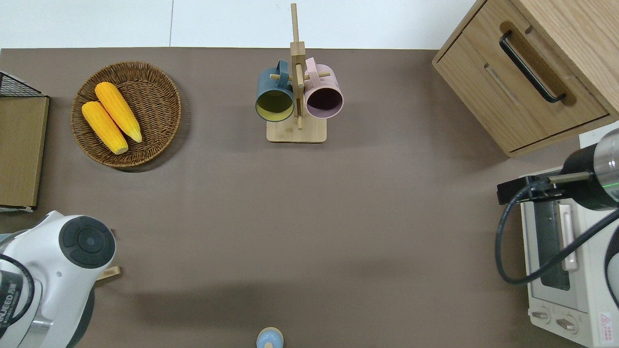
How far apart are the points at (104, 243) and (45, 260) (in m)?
0.060
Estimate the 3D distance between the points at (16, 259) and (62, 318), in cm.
10.0
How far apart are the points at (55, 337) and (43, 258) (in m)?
0.089
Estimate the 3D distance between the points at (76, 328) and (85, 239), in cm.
10.5
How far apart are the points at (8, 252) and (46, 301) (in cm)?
11.7
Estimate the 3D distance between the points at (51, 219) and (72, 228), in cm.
16.2
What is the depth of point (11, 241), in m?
0.450
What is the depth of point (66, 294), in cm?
38.6
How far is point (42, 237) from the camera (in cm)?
39.5
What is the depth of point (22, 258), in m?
0.403
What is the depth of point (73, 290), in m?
0.391
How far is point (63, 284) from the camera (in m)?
0.383
